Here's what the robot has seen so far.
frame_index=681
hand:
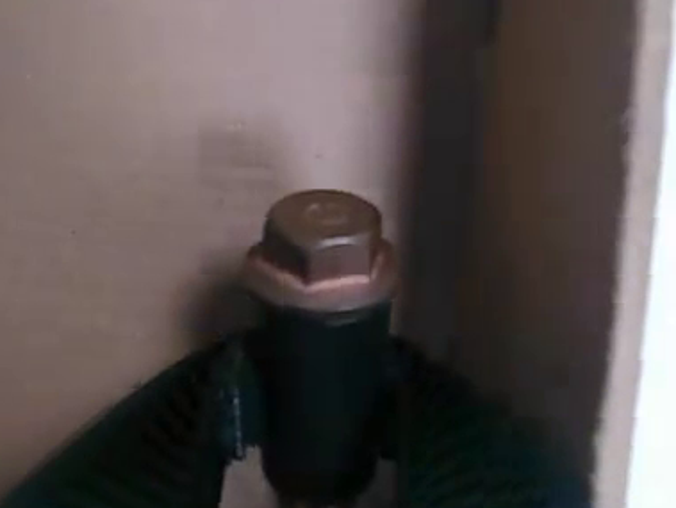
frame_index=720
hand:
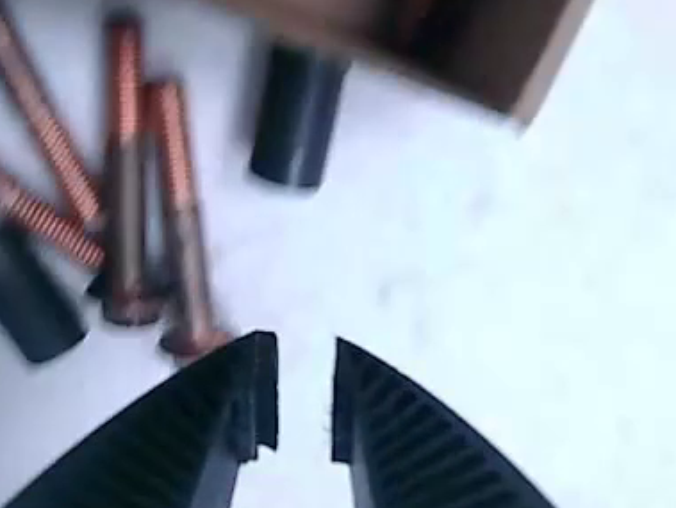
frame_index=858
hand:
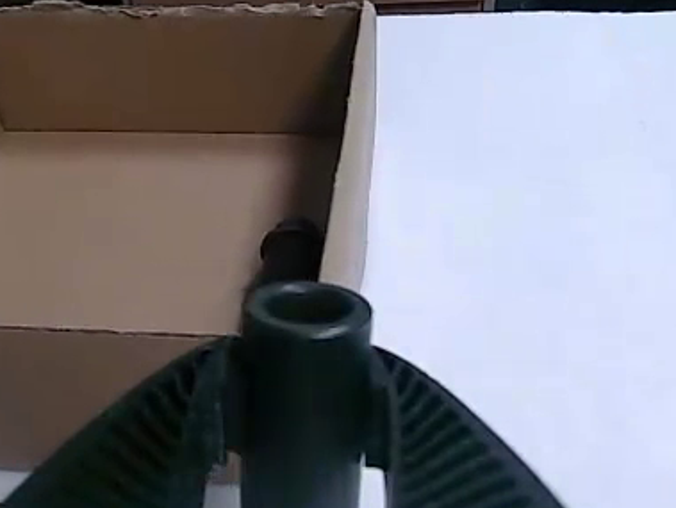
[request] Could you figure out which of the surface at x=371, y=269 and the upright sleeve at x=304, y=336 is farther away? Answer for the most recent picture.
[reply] The surface at x=371, y=269, it's more distant.
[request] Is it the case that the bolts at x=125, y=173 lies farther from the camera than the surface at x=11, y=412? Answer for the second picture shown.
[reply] no
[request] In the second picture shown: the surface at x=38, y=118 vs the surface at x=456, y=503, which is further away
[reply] The surface at x=38, y=118, by depth.
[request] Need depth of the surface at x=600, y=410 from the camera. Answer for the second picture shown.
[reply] 224 mm from the camera.
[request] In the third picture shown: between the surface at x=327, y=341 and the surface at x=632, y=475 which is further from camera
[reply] Farther: the surface at x=632, y=475
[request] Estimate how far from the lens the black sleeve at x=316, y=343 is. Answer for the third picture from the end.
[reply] Around 115 mm.
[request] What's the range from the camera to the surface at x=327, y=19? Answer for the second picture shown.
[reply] The camera is 180 mm from the surface at x=327, y=19.
